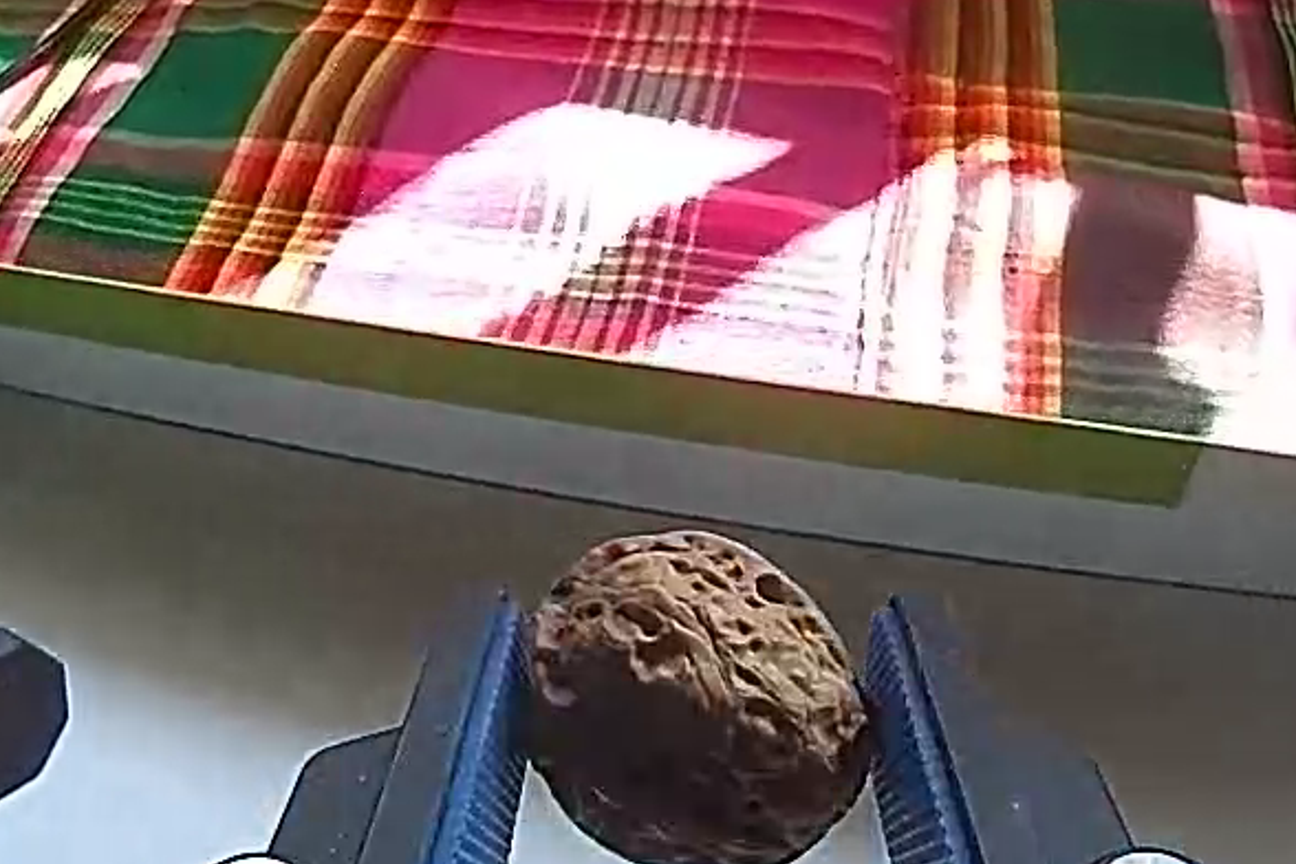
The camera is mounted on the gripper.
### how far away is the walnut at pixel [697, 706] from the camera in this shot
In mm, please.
102

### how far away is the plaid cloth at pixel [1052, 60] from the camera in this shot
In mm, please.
269

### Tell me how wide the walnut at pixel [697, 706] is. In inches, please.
1.2

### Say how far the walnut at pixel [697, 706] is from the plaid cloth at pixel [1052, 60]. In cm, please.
20.0

